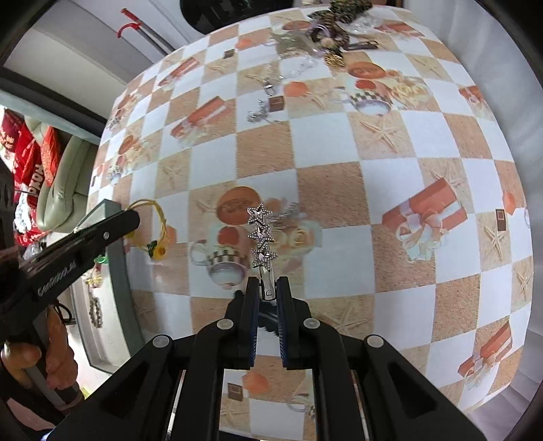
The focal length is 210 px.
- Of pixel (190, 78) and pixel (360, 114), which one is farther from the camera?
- Pixel (190, 78).
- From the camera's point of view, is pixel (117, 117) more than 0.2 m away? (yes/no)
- Yes.
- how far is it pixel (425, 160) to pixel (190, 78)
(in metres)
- 0.391 m.
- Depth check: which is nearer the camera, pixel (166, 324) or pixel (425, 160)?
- Pixel (425, 160).
